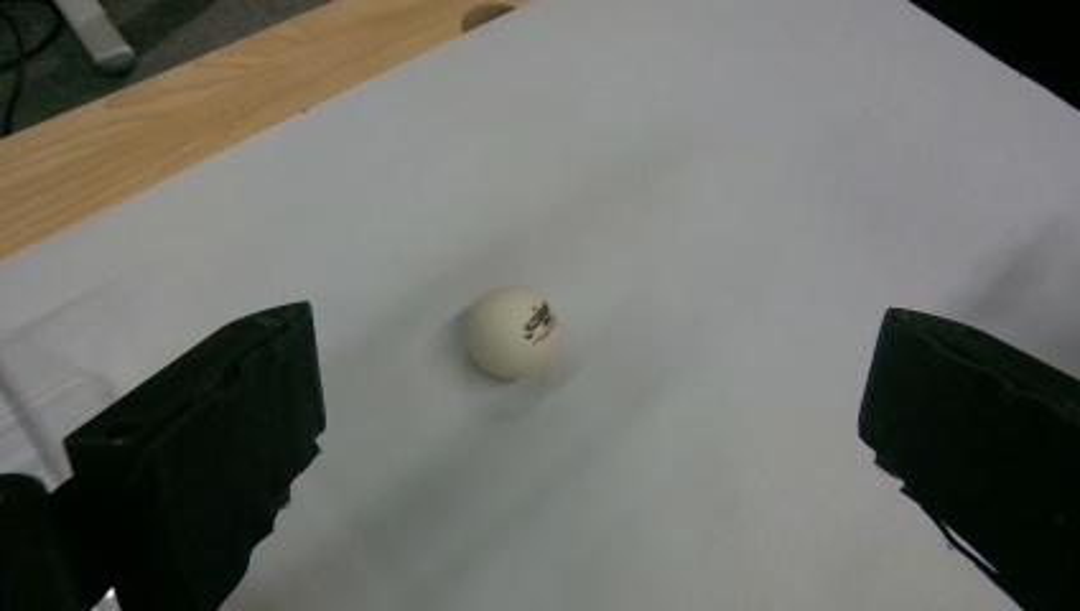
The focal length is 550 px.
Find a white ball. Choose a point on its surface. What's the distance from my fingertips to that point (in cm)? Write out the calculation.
Where the fingertips would meet: at (590, 337), depth ≈ 11.2 cm
White ball: at (510, 327), depth ≈ 22.0 cm
Ahead = object depth - fingertip depth = 22.0 - 11.2 = 10.8 cm
Right of the fingertips ≈ -2.1 cm
Down from the fingertips ≈ 0.2 cm
Total distance = √(ahead² + right² + down²) = √(10.8² + (-2.1)² + 0.2²) = 11.0 cm
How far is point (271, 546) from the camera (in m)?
0.210
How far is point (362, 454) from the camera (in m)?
0.228
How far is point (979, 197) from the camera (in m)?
0.326
